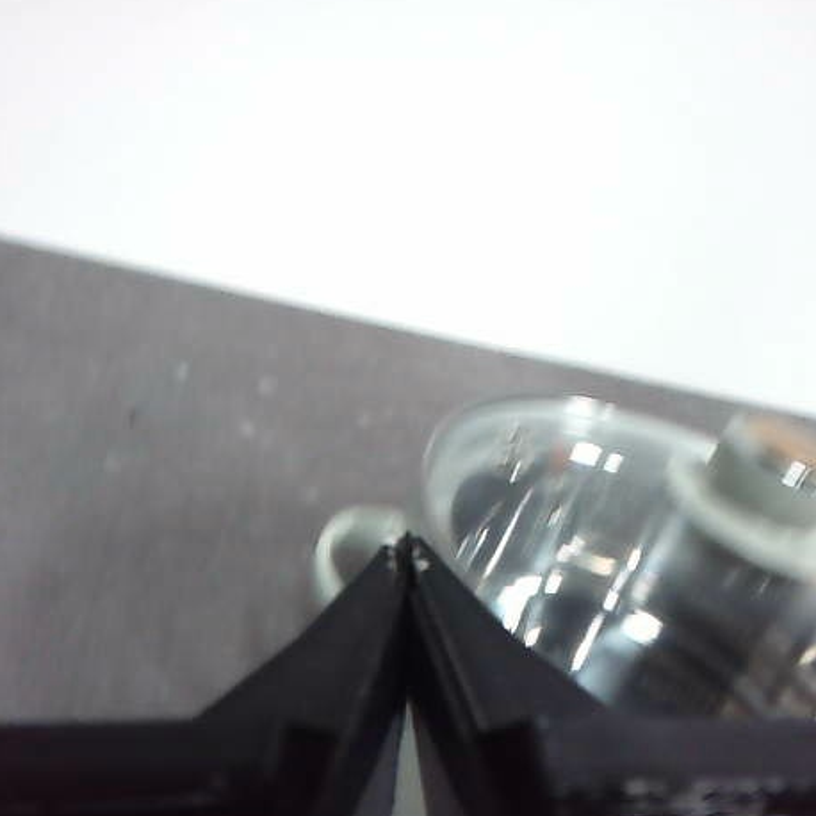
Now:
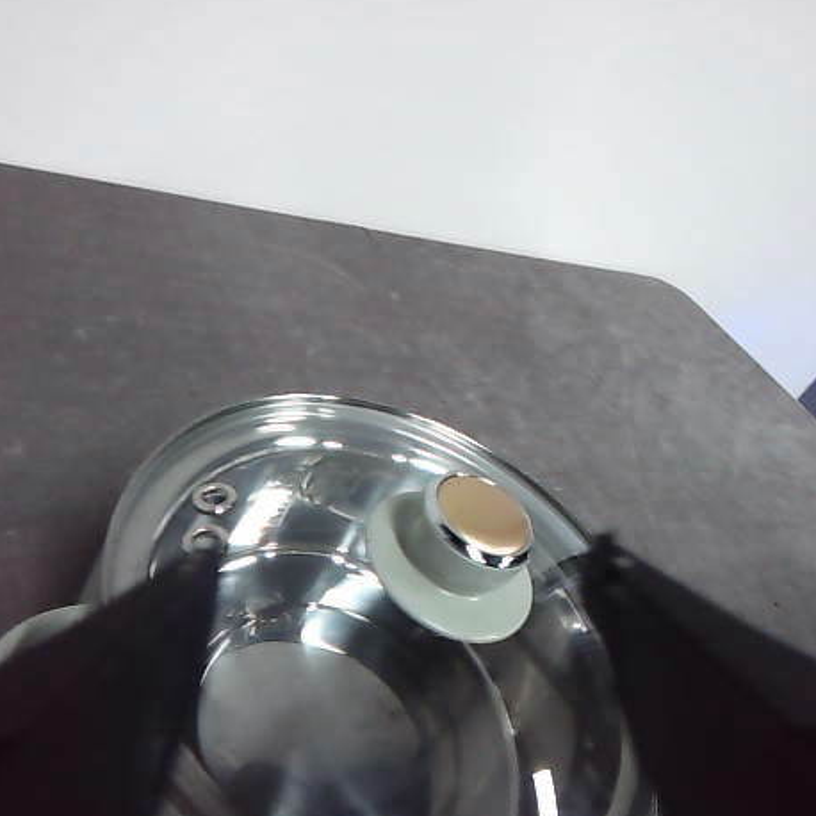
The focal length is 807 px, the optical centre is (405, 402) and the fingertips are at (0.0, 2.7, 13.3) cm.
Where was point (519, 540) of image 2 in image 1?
out of view
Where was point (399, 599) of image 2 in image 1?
[712, 529]
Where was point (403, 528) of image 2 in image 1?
[708, 476]
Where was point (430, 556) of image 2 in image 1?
[741, 489]
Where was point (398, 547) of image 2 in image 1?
[706, 489]
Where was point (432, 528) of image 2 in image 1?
[742, 464]
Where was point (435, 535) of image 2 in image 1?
[746, 470]
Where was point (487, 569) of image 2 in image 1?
[804, 498]
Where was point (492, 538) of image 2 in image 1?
[809, 470]
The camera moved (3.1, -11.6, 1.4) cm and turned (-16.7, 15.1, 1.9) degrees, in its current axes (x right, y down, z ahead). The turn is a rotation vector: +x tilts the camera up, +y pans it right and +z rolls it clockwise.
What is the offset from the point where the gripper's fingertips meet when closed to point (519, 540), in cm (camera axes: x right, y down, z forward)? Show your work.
In image 1: out of view, so can't triangulate
Estimated depth: about 30.0 cm
Right of the camera = (x - centre x) * depth / focal length = (519 - 405) * 30.0 / 807 = 4.2 cm
Down from the camera = (y - centre y) * depth / focal length = (540 - 402) * 30.0 / 807 = 5.1 cm
Offset = (right, down, depth) - fingertips = (4.2, 5.1, 30.0) - (0.0, 2.7, 13.3) = (4.2, 2.4, 16.7) cm
If I closed now, would that point be between the fingertips? no
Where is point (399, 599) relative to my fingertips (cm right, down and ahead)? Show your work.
In image 1: (712, 529)
Lens distortion: small
Without the rotation = (712, 529) rotated by (16.7, -15.1, -1.9) degrees = (484, 284)
Parallax in y = 284 - 599 = -315 px
Pixels from centre = 284 - 402 = -118 px
Depth = (focal length * move down - pixels from centre * move ahead) / parallax = (807 * (-11.6) - (-118) * 1.4) / (-315) = (-9361.2 - (-165.2)) / (-315) = -9196 / (-315) = 29.2 cm
Right of the camera = (x - centre x) * depth / focal length = (399 - 405) * 29.2 / 807 = -0.2 cm
Down from the camera = (y - centre y) * depth / focal length = (599 - 402) * 29.2 / 807 = 7.1 cm
Offset = (right, down, depth) - fingertips = (-0.2, 7.1, 29.2) - (0.0, 2.7, 13.3) = (-0.2, 4.4, 15.9) cm
If I closed now, would that point be between the fingertips? no
